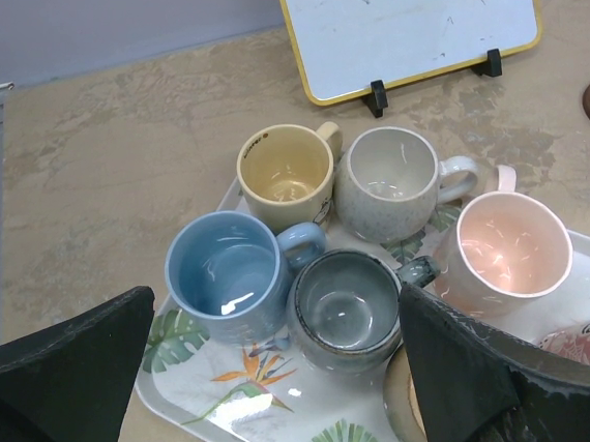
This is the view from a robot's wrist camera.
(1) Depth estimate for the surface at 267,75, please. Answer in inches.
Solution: The depth is 20.1 inches.
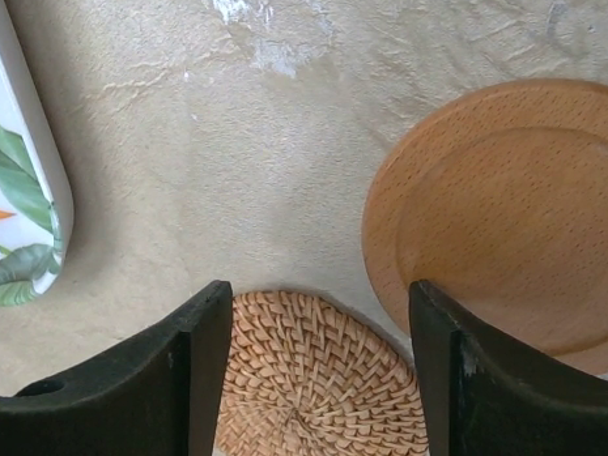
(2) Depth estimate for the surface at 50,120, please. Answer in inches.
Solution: The depth is 6.8 inches.
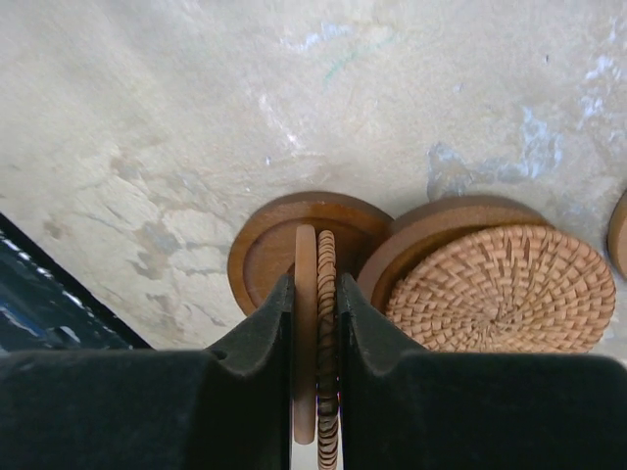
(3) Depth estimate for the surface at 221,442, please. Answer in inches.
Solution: The depth is 1.7 inches.
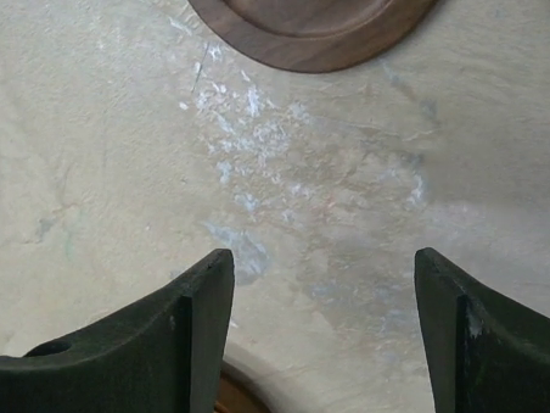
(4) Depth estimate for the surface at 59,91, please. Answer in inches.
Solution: The depth is 7.7 inches.
